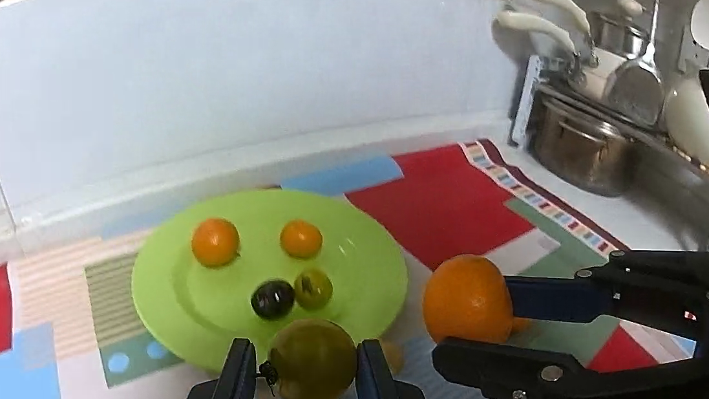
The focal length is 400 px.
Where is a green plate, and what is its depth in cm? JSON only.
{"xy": [192, 308], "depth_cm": 28.7}
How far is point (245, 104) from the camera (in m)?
0.369
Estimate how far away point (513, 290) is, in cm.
15.1
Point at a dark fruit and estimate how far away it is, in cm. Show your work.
Location: (275, 296)
Edges: (253, 309), (293, 289)
Span in pixels = √((293 - 253)² + (309 - 289)²) = 45 px
Actual span ≈ 3.1 cm
Depth = focal length × actual span / span in pixels = 400 × 3.1 / 45 = 27.6 cm
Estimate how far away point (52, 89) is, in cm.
26.3
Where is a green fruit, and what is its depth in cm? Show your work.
Location: (315, 288)
Edges: (301, 273), (323, 305)
Span in pixels = √((323 - 301)² + (305 - 273)²) = 39 px
Actual span ≈ 2.8 cm
Depth = focal length × actual span / span in pixels = 400 × 2.8 / 39 = 28.7 cm
